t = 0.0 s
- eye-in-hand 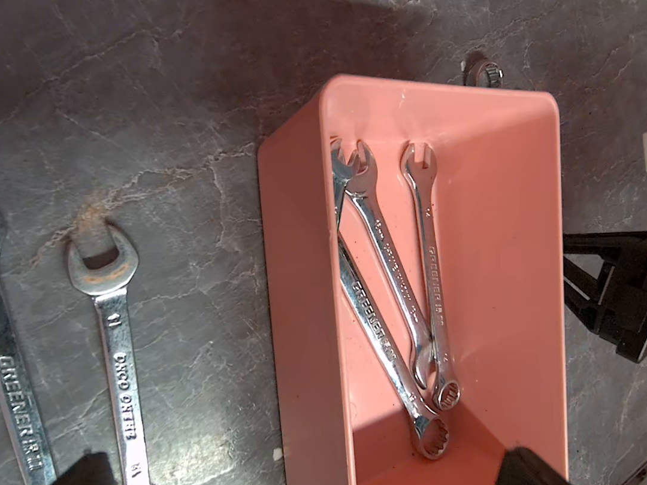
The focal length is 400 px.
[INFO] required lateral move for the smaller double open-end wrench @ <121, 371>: left
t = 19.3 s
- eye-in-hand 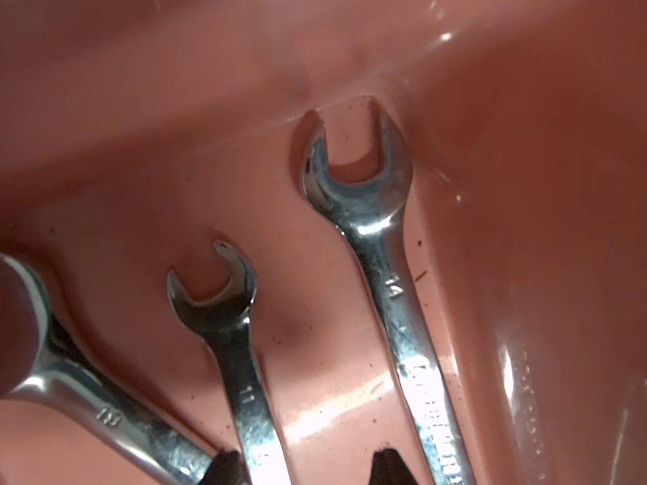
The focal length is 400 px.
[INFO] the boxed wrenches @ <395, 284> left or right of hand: right
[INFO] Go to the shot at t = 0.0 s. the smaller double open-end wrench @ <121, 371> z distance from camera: 0.191 meters
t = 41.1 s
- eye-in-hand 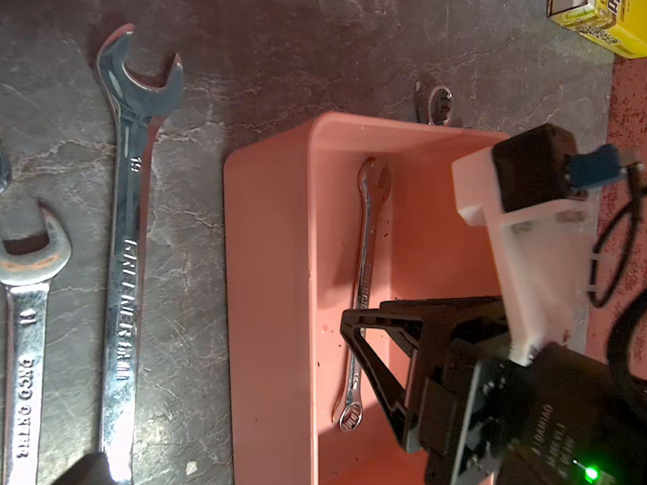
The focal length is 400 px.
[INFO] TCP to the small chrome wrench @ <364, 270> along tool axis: 0.184 meters
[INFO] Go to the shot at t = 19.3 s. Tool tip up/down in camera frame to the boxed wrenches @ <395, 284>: up
